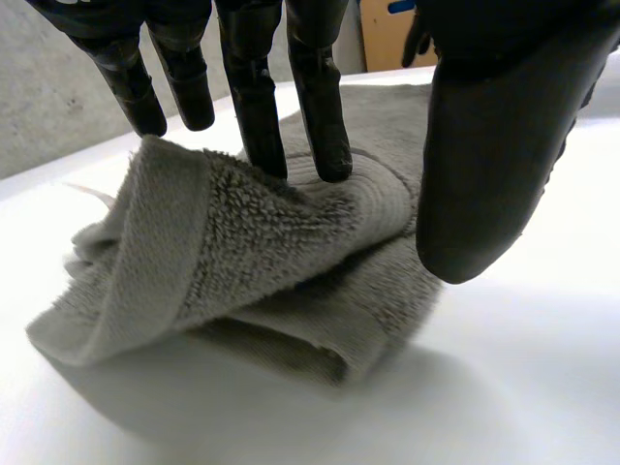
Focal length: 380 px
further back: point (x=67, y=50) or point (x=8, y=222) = point (x=67, y=50)
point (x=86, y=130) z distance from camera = 65.8 cm
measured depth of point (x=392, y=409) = 13.5 cm
